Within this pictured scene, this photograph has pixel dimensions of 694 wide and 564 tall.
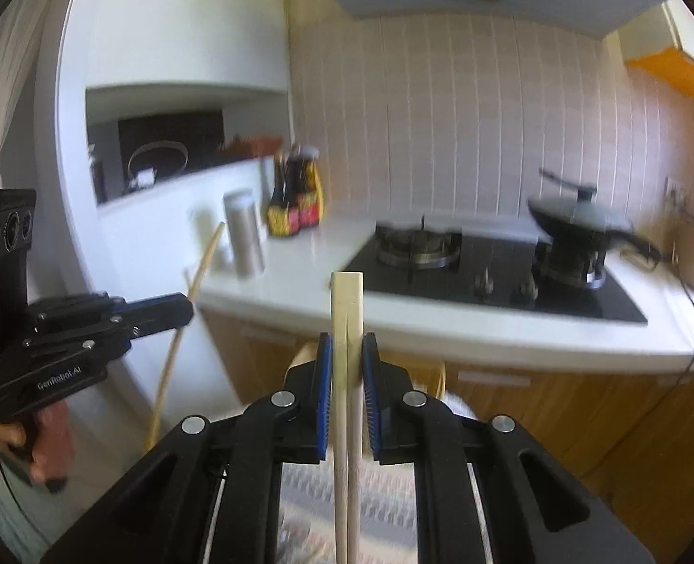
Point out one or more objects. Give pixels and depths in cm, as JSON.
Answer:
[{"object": "yellow slatted utensil basket", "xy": [434, 374], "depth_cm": 32.3}]

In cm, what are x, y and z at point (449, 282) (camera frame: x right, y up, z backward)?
(21.3, -0.3, -57.9)

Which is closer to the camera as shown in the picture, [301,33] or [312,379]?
[312,379]

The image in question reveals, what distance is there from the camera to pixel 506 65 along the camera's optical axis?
61.0 cm

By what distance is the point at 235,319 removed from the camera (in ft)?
2.101

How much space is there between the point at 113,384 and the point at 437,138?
133.2 centimetres

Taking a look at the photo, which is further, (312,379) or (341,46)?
(341,46)

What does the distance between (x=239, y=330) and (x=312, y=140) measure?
0.719m

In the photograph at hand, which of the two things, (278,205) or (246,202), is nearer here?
(246,202)

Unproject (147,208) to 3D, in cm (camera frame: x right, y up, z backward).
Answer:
(-42.7, 15.4, -49.9)

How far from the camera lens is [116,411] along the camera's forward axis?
661 mm

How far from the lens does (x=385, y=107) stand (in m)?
0.828

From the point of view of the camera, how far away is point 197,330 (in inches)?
26.82

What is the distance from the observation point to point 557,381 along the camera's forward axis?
41.7 cm

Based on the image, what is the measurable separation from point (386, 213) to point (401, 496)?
87.9 centimetres

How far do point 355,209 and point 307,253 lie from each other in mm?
351

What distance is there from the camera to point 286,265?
714 mm

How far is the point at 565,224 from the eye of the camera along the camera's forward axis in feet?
1.571
